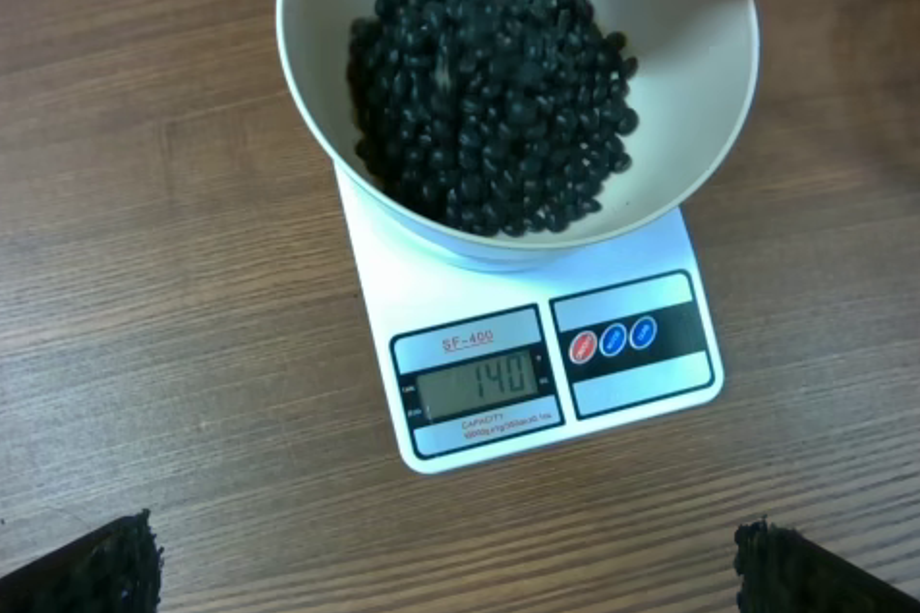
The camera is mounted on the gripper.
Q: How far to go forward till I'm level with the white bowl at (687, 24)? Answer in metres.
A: 0.211
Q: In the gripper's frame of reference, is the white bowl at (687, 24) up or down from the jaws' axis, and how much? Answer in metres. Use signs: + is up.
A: 0.074
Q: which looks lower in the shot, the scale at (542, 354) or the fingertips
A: The fingertips.
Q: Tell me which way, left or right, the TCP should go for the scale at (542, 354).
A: right
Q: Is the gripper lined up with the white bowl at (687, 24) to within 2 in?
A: No.
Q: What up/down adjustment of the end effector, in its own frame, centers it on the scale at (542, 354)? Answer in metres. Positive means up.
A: -0.059
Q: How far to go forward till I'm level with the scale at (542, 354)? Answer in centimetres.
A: 17.7
